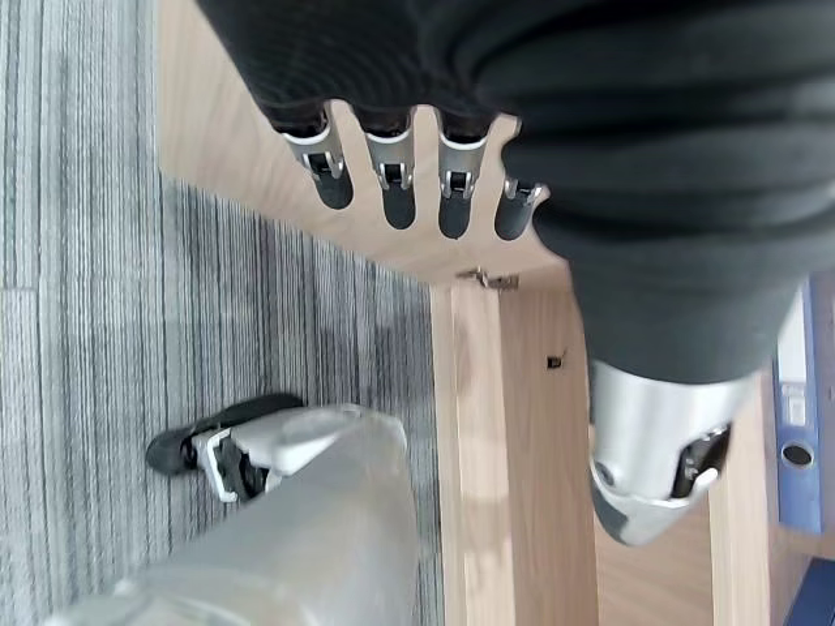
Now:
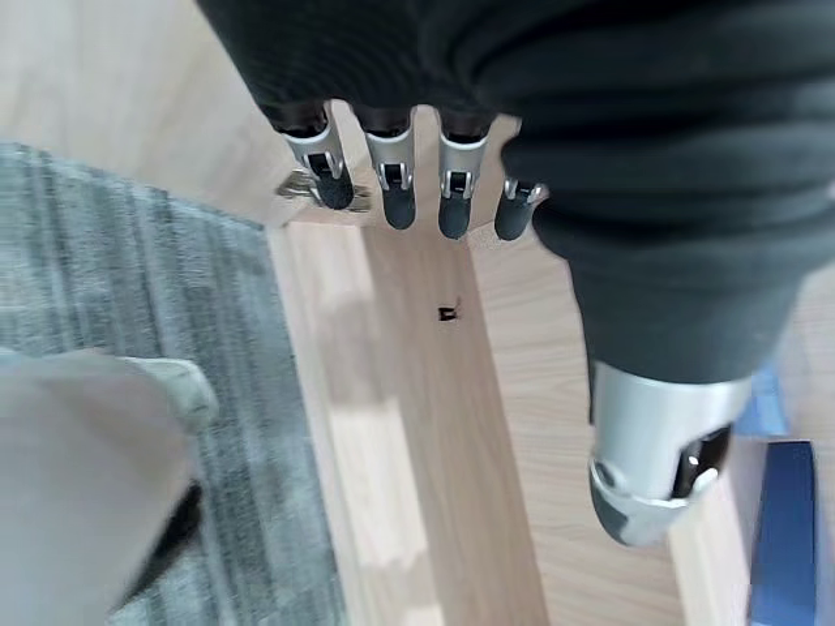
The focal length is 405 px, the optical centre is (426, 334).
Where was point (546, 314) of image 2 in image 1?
hidden
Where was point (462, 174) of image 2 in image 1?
on the gripper
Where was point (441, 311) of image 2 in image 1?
[549, 359]
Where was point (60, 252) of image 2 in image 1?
[310, 297]
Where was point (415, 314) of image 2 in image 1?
[528, 360]
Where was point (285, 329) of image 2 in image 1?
[431, 360]
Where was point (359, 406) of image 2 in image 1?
[478, 428]
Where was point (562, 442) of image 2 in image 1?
hidden
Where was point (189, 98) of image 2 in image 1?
[425, 229]
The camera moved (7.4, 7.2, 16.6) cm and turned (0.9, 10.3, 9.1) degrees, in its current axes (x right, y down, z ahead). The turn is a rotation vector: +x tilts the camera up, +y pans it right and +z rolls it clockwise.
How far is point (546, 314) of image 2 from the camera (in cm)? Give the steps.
Same point in image 1: hidden, so can't triangulate
Estimated depth ≈ 60.4 cm
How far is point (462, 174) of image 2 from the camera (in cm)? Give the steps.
Same point in image 1: it moves with the camera, so can't triangulate
Estimated depth ≈ 15.0 cm
